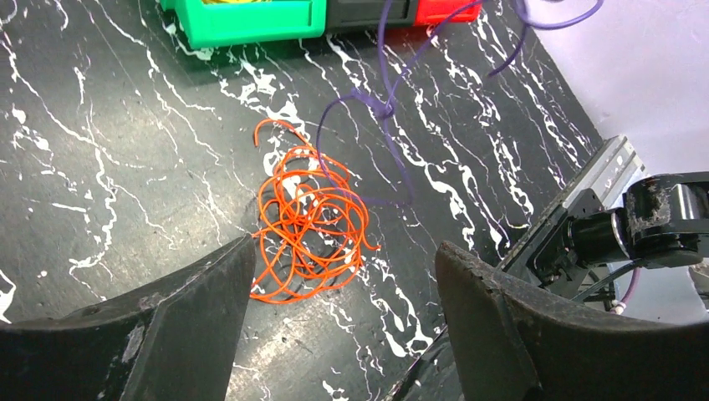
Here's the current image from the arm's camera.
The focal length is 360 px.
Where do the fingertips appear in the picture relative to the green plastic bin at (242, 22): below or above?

below

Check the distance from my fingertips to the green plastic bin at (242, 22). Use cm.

21.7 centimetres

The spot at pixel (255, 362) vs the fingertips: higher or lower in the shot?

lower

